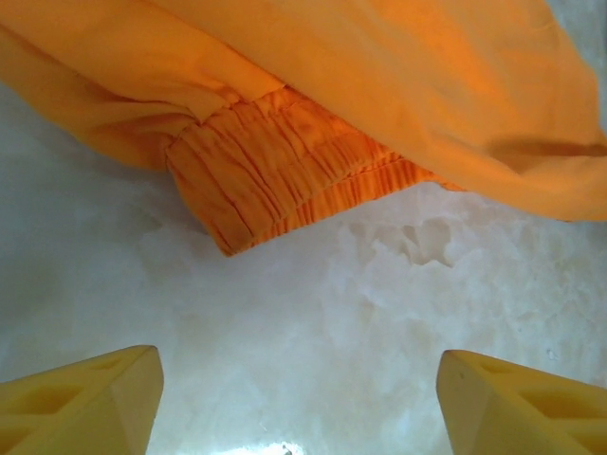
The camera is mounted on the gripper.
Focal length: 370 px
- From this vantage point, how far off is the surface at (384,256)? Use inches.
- 7.3 in
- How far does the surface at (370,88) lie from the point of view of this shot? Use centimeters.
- 12.5 cm
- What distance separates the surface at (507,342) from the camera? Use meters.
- 0.243 m
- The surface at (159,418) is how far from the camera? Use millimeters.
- 126 mm
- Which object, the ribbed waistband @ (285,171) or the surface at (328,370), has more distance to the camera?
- The surface at (328,370)
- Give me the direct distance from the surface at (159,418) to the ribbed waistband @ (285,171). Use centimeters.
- 9.5 cm
